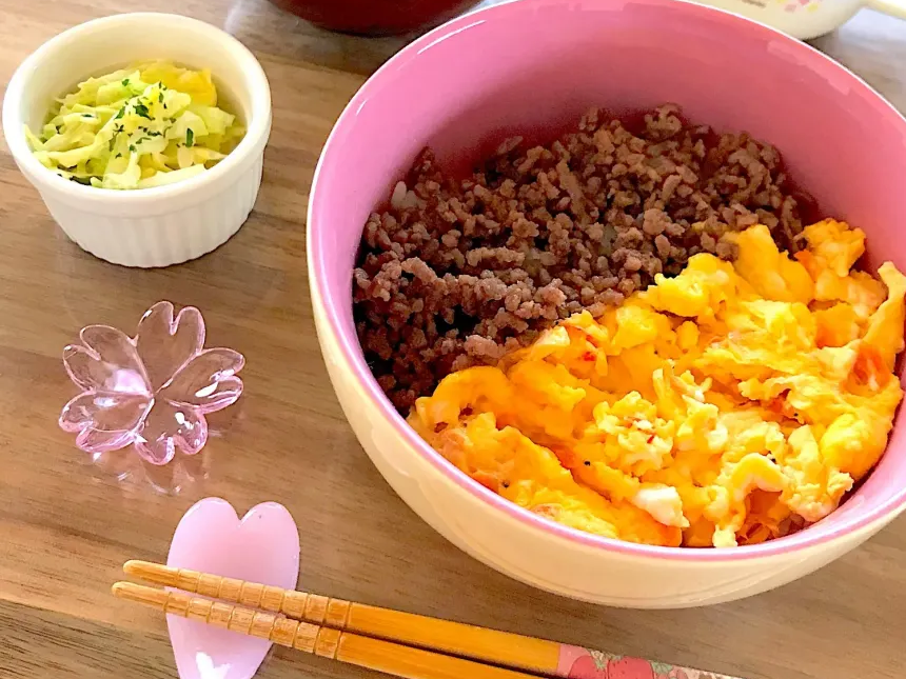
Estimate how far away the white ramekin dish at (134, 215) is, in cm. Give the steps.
Edges: (3, 130), (270, 130)
Real span ~ 6.9 cm
Span in pixels = 270 - 3 = 267 px
Focal length ~ 1090 px
Depth = focal length * real span / span in pixels = 1090 * 6.9 / 267 = 28.2 cm
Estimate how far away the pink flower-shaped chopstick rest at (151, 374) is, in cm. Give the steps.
Edges: (63, 362), (245, 362)
Real span ~ 4.4 cm
Span in pixels = 245 - 63 = 182 px
Depth = focal length * real span / span in pixels = 1090 * 4.4 / 182 = 26.4 cm
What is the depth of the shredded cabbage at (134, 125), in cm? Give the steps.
Edges: (37, 158), (226, 102)
Real span ~ 5.0 cm
Span in pixels = sqrt((226 - 37)**2 + (158 - 102)**2) = 197 px
Depth = focal length * real span / span in pixels = 1090 * 5.0 / 197 = 27.7 cm
